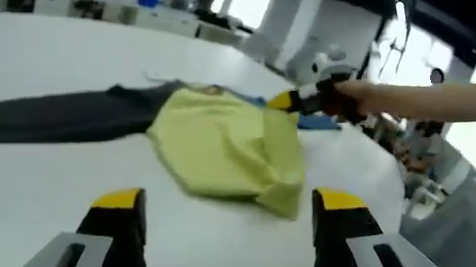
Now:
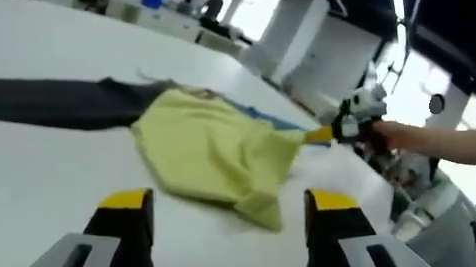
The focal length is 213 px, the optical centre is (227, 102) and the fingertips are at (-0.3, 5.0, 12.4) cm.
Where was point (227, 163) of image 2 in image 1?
[244, 157]
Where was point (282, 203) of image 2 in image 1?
[303, 191]
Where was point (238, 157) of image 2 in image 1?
[254, 149]
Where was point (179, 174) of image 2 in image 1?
[198, 173]
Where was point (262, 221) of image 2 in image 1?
[286, 211]
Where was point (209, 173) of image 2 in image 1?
[227, 169]
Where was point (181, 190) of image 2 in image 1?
[201, 189]
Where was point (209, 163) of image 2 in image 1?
[226, 159]
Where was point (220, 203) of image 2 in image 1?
[241, 198]
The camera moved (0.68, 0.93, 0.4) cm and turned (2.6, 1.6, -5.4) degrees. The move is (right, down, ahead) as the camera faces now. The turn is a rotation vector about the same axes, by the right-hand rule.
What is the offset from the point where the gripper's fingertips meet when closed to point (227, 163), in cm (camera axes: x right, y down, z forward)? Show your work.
In image 1: (244, 157)
Lens distortion: small
Corrected for the turn = (244, 157) rotated by (-2.6, -1.6, 5.4) degrees = (232, 168)
Shift in x = 232 - 227 = 5 px, too small to triangulate
Depth ~ 28.4 cm
Right of the camera ~ 0.0 cm
Down from the camera ~ 8.4 cm
Offset = (right, down, depth) - fingertips = (0.0, 8.4, 28.4) - (-0.3, 5.0, 12.4) = (0.3, 3.4, 16.0) cm
Would closing now pinch that exact spot? no
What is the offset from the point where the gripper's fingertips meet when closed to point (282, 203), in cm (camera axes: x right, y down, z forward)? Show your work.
In image 1: (303, 191)
Lens distortion: too large to triangulate
Depth ~ 28.5 cm
Right of the camera ~ 8.2 cm
Down from the camera ~ 15.1 cm
Offset = (right, down, depth) - fingertips = (8.2, 15.1, 28.5) - (-0.3, 5.0, 12.4) = (8.5, 10.1, 16.1) cm
Would closing now pinch that exact spot? no
